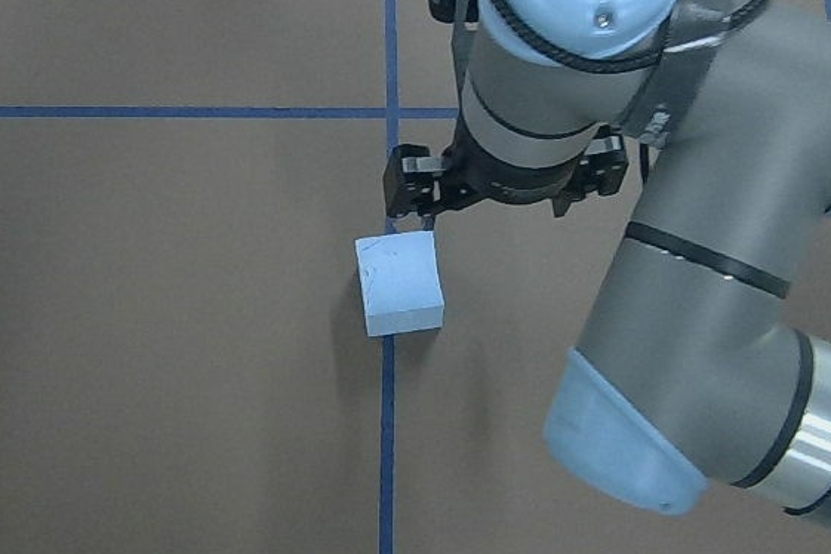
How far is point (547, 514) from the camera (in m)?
0.785
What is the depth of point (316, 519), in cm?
78.2
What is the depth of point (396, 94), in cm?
90.4
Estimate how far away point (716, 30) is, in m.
0.422
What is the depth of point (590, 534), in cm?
78.1
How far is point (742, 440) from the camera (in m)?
0.433
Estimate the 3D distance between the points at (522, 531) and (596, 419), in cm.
36.7
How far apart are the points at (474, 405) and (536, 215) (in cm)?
16.8
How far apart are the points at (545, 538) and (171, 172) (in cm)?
42.9
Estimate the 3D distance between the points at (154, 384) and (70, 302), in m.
0.098
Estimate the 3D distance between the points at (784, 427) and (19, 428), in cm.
59.1
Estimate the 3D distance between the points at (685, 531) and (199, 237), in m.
0.449
